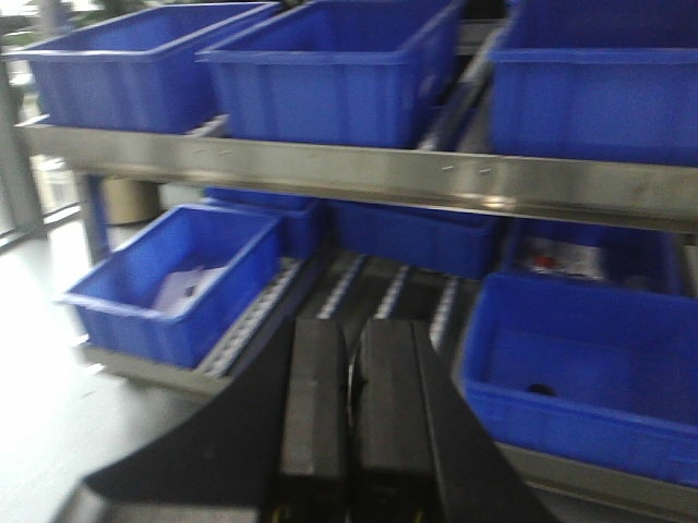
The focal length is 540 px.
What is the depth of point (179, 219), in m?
1.607
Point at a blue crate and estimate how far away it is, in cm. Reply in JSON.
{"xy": [204, 236], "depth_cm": 163.0}
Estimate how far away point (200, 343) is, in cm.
124.7
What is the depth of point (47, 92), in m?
1.105
